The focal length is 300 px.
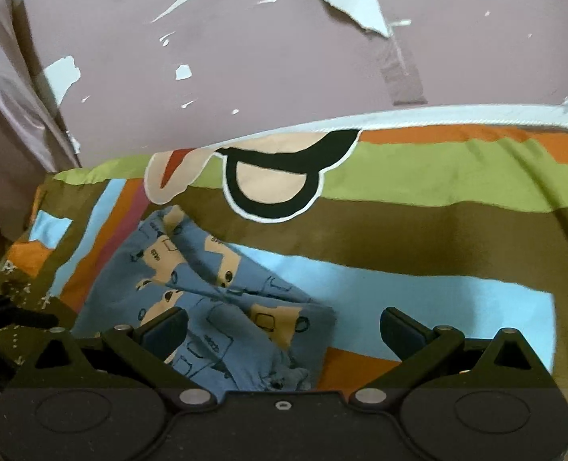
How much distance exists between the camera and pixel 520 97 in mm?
276

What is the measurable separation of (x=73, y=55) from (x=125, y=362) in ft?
1.785

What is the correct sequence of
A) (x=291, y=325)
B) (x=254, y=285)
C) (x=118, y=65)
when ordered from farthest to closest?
1. (x=118, y=65)
2. (x=254, y=285)
3. (x=291, y=325)

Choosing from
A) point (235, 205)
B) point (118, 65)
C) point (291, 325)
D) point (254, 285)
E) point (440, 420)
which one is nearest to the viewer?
point (440, 420)

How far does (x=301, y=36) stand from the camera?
0.307 metres

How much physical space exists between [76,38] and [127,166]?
255mm

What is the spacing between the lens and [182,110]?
0.416 m

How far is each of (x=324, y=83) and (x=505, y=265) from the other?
0.977ft

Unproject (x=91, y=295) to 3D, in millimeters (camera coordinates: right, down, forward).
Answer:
(-172, 57, 225)

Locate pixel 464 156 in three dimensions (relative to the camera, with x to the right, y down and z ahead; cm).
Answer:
(16.3, -6.8, 23.1)

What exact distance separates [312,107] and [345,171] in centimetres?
14.5

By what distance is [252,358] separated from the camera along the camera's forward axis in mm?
154

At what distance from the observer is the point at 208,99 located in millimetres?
396

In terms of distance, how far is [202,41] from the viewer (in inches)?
12.96

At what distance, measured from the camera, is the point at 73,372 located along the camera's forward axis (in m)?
0.054

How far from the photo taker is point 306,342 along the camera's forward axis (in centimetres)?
16.4

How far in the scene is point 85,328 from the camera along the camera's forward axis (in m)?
0.210

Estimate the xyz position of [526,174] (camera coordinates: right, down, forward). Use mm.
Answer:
(203, -48, 188)

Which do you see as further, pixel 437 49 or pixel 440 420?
pixel 437 49

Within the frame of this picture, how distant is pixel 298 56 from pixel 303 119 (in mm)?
92

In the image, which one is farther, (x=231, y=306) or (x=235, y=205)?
(x=235, y=205)

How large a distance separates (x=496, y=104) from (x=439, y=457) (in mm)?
420

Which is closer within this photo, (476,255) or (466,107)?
(476,255)
